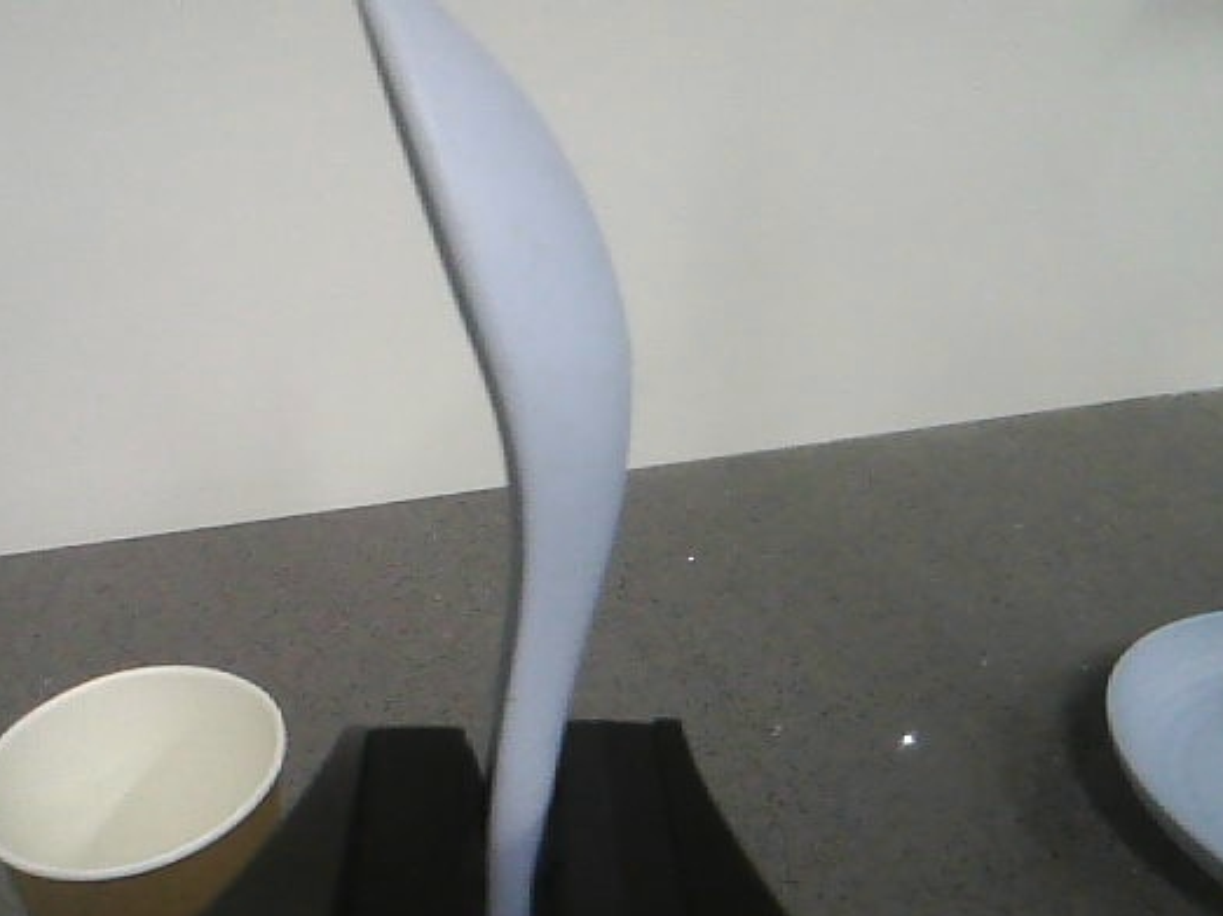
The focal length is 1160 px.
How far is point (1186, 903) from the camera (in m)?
0.443
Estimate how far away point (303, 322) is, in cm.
67.9
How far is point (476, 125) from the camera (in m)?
0.094
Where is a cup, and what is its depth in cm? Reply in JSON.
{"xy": [127, 797], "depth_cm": 38.8}
